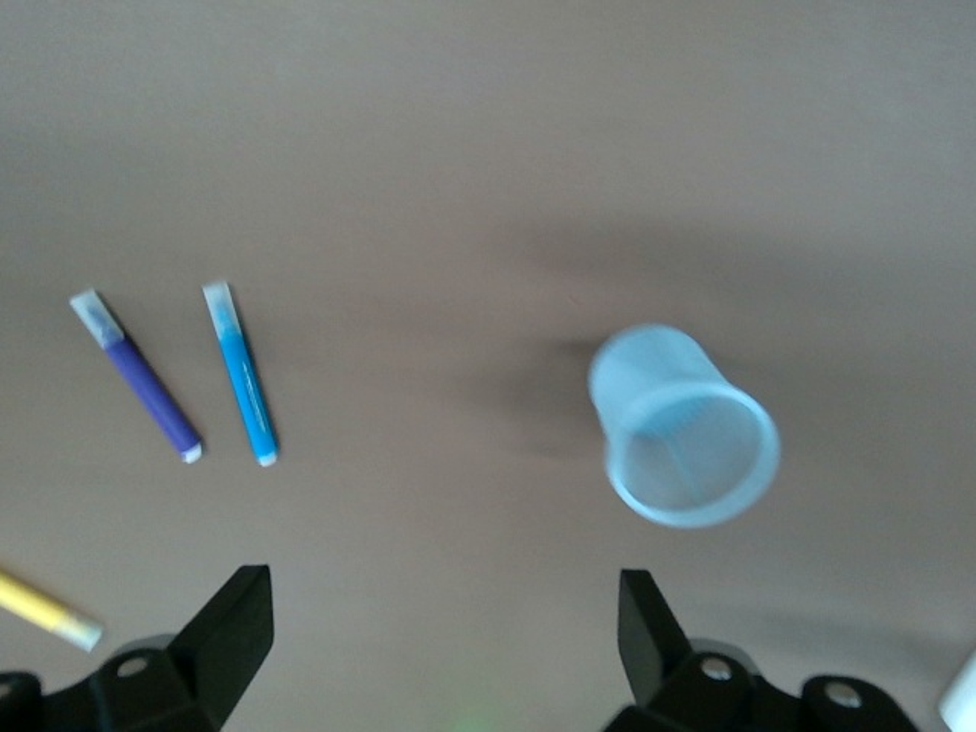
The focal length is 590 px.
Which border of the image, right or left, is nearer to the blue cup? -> right
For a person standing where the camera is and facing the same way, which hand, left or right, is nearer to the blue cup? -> right
